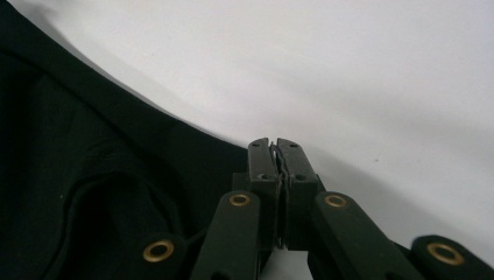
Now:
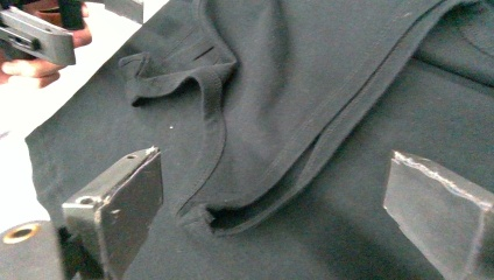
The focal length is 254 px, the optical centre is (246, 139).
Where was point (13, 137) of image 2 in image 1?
out of view
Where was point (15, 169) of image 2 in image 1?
out of view
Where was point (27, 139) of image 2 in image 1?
out of view
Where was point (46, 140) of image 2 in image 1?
out of view
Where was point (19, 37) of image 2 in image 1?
out of view
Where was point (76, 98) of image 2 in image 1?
out of view
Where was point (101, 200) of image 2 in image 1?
on the gripper
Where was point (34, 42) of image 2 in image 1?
out of view
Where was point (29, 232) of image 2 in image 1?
on the gripper
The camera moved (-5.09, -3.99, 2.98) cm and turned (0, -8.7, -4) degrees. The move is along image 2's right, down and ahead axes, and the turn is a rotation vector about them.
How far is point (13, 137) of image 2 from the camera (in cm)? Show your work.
Same point in image 1: out of view, so can't triangulate
Depth ≈ 30.0 cm
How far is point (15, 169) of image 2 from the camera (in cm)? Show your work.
Same point in image 1: out of view, so can't triangulate
Depth ≈ 26.7 cm
